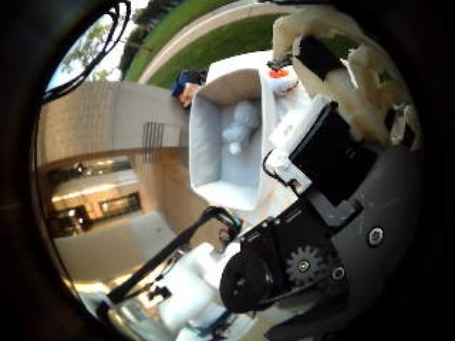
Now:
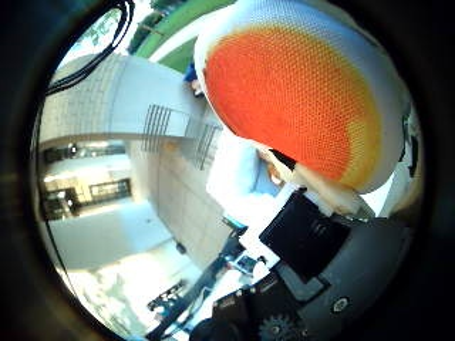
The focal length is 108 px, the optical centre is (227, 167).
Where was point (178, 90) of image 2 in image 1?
[168, 105]
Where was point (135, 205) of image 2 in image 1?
[145, 216]
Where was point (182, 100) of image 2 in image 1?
[172, 114]
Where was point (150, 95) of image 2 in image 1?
[143, 114]
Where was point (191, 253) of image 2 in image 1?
hidden
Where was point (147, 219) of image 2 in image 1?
[157, 228]
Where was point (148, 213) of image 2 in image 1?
[158, 223]
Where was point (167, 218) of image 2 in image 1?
[175, 225]
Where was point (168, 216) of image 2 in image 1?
[176, 223]
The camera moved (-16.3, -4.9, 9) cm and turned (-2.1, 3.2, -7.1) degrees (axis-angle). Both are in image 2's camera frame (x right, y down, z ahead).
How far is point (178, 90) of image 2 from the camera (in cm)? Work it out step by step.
In image 1: (168, 105)
Lens distortion: too large to triangulate
Depth by eye ≈ 104.7 cm
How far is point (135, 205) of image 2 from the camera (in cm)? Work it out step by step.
In image 1: (145, 216)
Lens distortion: too large to triangulate
Depth by eye ≈ 319.8 cm
